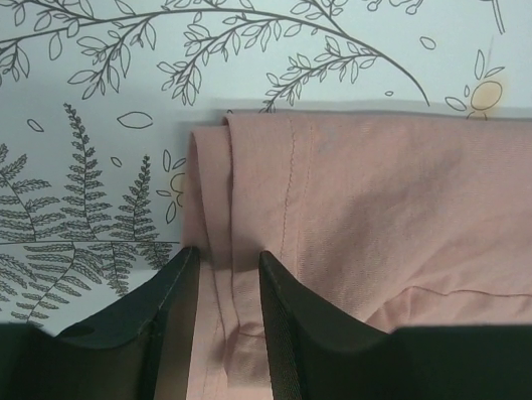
Measured sideways from the fingers, the position of the pink cloth located at (x=412, y=220) is 7.1 centimetres to the right.
Along where the gripper points, the separation between its tips and the pink cloth located at (x=412, y=220) is 1.1 centimetres.
